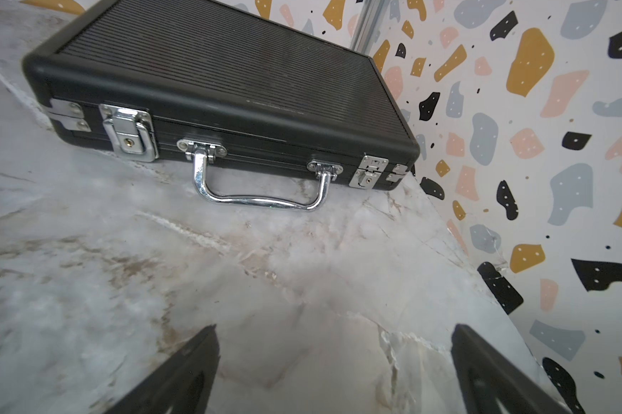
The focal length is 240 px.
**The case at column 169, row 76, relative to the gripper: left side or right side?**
left

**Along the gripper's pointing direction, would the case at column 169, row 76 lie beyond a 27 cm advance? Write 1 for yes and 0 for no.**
0

